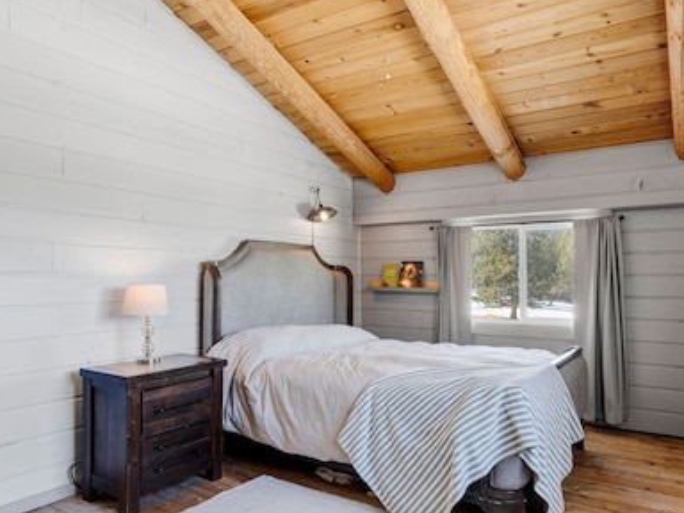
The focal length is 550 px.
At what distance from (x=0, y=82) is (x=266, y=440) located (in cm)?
240

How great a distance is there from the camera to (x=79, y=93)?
3197 mm

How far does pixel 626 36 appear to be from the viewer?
3272mm

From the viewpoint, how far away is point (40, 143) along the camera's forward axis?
3.01 metres

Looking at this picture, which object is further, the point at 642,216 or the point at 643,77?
the point at 642,216

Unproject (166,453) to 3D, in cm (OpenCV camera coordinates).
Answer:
(-94, 106, 295)

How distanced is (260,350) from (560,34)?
2.70m

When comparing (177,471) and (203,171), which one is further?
(203,171)

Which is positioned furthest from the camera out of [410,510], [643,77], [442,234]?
[442,234]

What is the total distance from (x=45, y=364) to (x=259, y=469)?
1.40m

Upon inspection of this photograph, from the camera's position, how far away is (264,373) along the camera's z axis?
3398mm

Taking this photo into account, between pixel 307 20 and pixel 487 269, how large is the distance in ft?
8.72

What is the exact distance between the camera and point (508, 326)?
4847 mm

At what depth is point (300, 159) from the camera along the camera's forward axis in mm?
4951

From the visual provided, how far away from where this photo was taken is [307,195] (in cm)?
502

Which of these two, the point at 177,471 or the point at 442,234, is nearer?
the point at 177,471

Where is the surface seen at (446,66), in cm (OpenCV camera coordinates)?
(66, -119, 350)

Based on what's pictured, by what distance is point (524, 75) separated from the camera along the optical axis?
376 centimetres

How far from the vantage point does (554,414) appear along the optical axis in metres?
2.84

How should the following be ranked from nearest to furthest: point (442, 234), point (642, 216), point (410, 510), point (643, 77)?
1. point (410, 510)
2. point (643, 77)
3. point (642, 216)
4. point (442, 234)

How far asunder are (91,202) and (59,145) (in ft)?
1.14

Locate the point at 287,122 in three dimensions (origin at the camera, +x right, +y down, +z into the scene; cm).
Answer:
(-46, -115, 479)

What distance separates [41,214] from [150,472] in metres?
1.49
